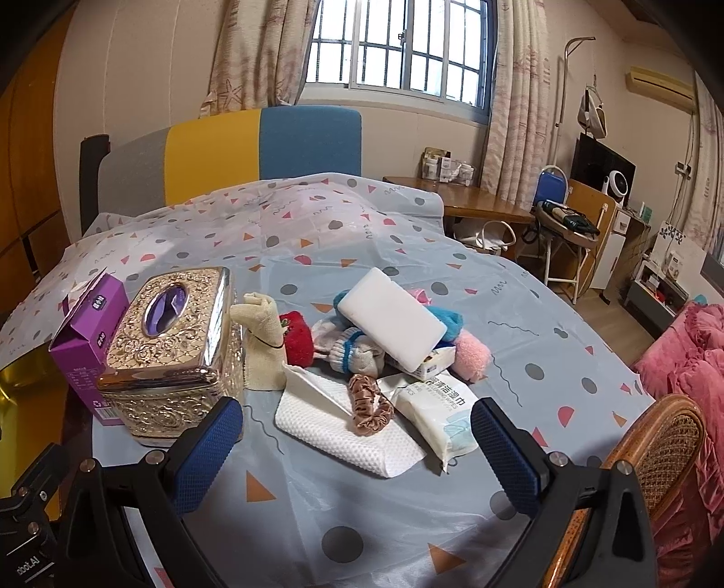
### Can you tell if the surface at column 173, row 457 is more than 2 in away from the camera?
Yes.

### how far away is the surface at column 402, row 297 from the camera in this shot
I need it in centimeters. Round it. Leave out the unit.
27

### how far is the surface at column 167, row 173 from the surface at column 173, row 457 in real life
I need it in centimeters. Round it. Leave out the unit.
111

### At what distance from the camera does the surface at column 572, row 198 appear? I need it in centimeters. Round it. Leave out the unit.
141

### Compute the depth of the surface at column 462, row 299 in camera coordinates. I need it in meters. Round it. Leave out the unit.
0.44

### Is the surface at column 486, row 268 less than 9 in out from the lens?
No.

